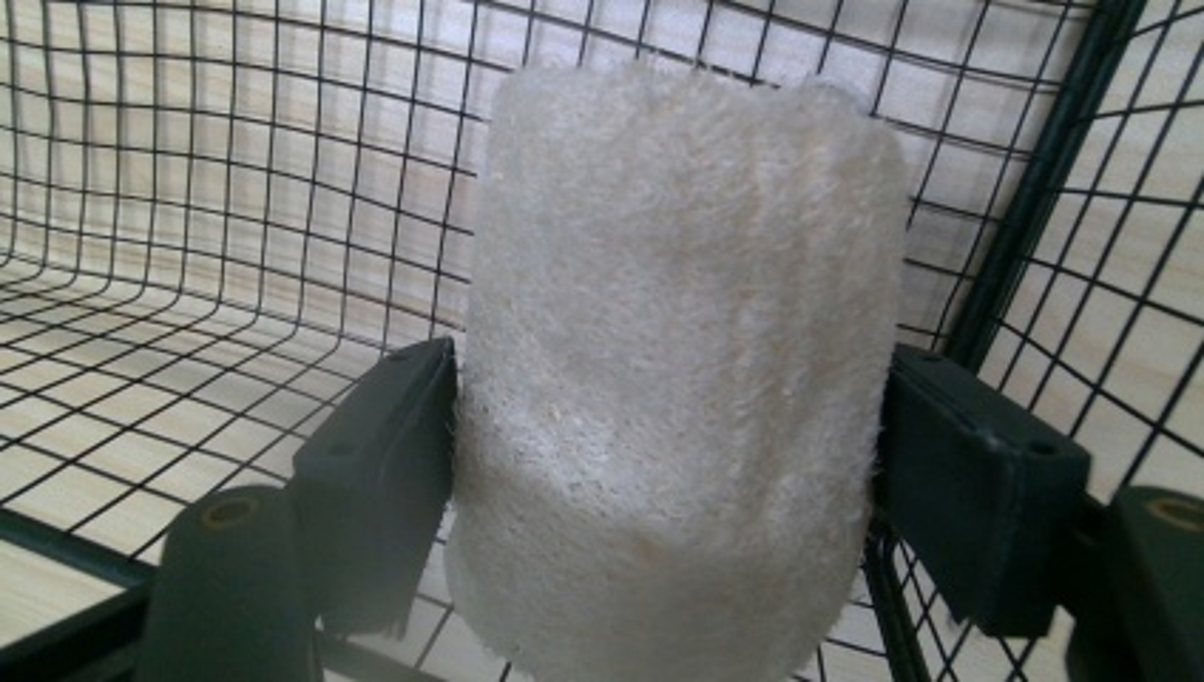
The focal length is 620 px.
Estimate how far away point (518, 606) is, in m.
0.082
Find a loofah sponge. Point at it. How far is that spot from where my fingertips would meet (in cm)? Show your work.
Where the fingertips would meet: at (649, 376), depth ≈ 11.2 cm
Loofah sponge: at (691, 234), depth ≈ 6.7 cm
Forward = object depth - fingertip depth = 6.7 - 11.2 = -4.5 cm
Right of the fingertips ≈ 0.1 cm
Down from the fingertips ≈ -1.8 cm
Straight-line distance = √(forward² + right² + down²) = √((-4.5)² + 0.1² + (-1.8)²) = 4.8 cm
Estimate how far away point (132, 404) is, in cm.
20.0
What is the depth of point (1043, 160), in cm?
11.8
